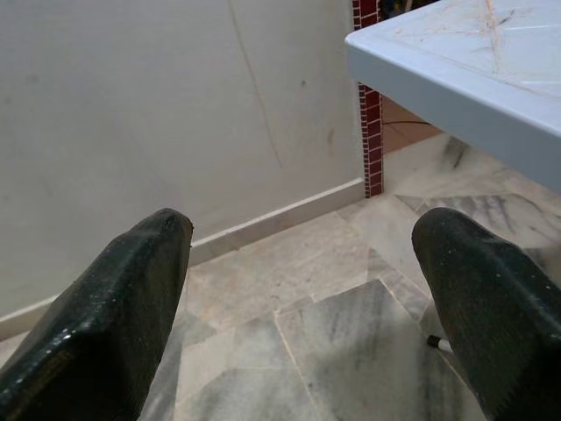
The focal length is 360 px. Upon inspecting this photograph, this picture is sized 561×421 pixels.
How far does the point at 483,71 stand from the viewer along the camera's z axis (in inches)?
11.39

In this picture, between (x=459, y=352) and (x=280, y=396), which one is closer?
(x=459, y=352)

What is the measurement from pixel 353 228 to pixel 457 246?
1.097 metres

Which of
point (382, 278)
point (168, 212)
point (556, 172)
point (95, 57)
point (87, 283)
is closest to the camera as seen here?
point (87, 283)

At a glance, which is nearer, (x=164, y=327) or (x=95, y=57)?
(x=164, y=327)

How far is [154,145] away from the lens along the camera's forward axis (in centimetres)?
93.2

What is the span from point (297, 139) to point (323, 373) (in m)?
0.632

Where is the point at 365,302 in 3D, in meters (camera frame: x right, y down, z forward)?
(0.232, 0.260, 0.958)

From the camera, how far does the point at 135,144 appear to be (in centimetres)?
91.7

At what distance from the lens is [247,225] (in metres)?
1.164

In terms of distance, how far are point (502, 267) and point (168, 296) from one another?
71 mm

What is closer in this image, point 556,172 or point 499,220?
point 556,172

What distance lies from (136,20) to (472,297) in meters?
0.916

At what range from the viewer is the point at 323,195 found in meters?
1.191

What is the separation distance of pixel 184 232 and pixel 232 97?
88.3cm

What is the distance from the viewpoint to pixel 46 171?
0.889 m

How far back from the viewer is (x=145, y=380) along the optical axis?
72 mm

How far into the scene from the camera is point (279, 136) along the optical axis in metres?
1.029

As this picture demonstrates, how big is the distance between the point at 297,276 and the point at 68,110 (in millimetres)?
737

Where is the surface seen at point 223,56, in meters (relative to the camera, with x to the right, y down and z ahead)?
(-0.136, -0.362, 0.870)

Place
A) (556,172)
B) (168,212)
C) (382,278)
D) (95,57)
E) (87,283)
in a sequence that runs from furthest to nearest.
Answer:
(382,278) > (95,57) > (556,172) > (168,212) > (87,283)

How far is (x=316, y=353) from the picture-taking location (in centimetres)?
89.0

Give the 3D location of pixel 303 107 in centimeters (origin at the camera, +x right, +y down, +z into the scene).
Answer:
(7.0, -27.3, 100.0)
